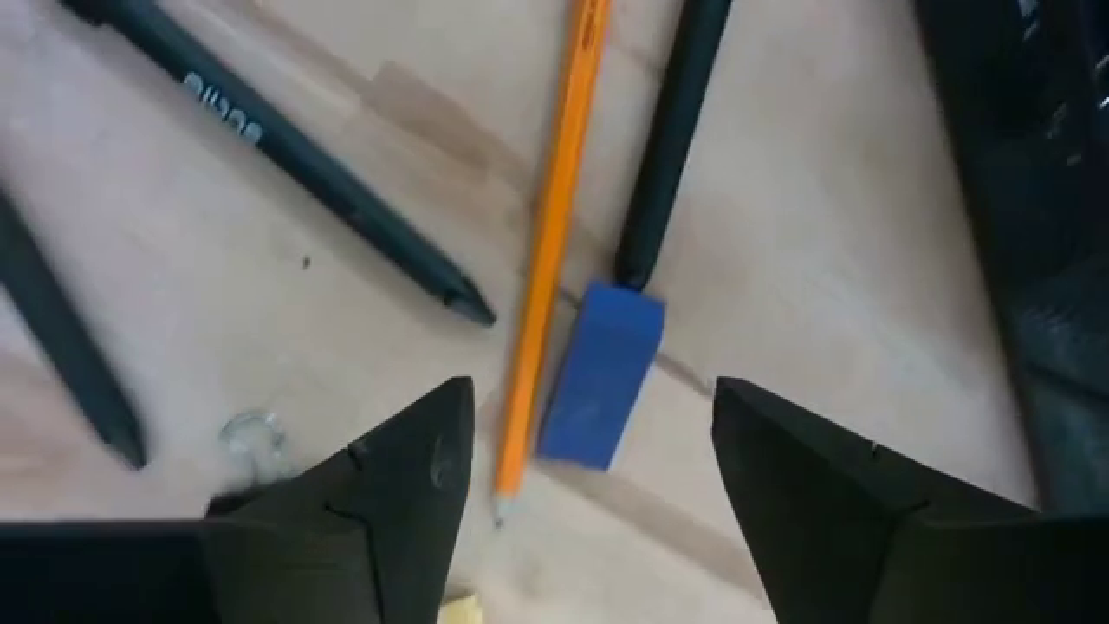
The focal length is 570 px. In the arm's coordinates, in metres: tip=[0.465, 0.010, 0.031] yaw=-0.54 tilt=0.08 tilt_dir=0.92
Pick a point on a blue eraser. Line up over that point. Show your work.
Blue eraser: at (621, 318)
Going straight down, the gripper lands at: (593, 343)
Gap right in the picture ≈ 0.008 m
Gap up in the picture ≈ 0.007 m
Picture right, in the arm's axes = (cos(yaw), sin(yaw)) = (cos(-0.54), sin(-0.54)) = (0.858, -0.514)
Picture up, in the arm's axes = (-sin(yaw), cos(yaw)) = (0.514, 0.858)
Move = gap right * picture right + gap up * picture up = 0.008 * (0.858, -0.514) + 0.007 * (0.514, 0.858) = (0.010, 0.002) m
New position = tip + move = (0.465, 0.010) + (0.010, 0.002) = (0.475, 0.012) m
Distance to move = sqrt(0.010^2 + 0.002^2) = 0.010 m
Lined up before moving (within 0.02 m)? 0.010 < 0.02, so yes
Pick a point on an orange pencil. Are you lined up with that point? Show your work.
Orange pencil: at (557, 196)
Going straight down, the gripper lands at: (593, 343)
Gap right in the picture ≈ -0.010 m
Gap up in the picture ≈ 0.037 m
Picture right, in the arm's axes = (cos(yaw), sin(yaw)) = (cos(-0.54), sin(-0.54)) = (0.858, -0.514)
Picture up, in the arm's axes = (-sin(yaw), cos(yaw)) = (0.514, 0.858)
Move = gap right * picture right + gap up * picture up = -0.010 * (0.858, -0.514) + 0.037 * (0.514, 0.858) = (0.010, 0.037) m
New position = tip + move = (0.465, 0.010) + (0.010, 0.037) = (0.475, 0.047) m
Distance to move = sqrt(0.010^2 + 0.037^2) = 0.038 m
Lined up (within 0.02 m)? 0.038 >= 0.02, so no
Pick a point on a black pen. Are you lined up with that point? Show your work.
Black pen: at (37, 293)
Going straight down, the gripper lands at: (593, 343)
Gap right in the picture ≈ -0.136 m
Gap up in the picture ≈ 0.014 m
Picture right, in the arm's axes = (cos(yaw), sin(yaw)) = (cos(-0.54), sin(-0.54)) = (0.858, -0.514)
Picture up, in the arm's axes = (-sin(yaw), cos(yaw)) = (0.514, 0.858)
Move = gap right * picture right + gap up * picture up = -0.136 * (0.858, -0.514) + 0.014 * (0.514, 0.858) = (-0.109, 0.082) m
New position = tip + move = (0.465, 0.010) + (-0.109, 0.082) = (0.356, 0.092) m
Distance to move = sqrt((-0.109)^2 + 0.082^2) = 0.136 m
Lined up (within 0.02 m)? 0.136 >= 0.02, so no
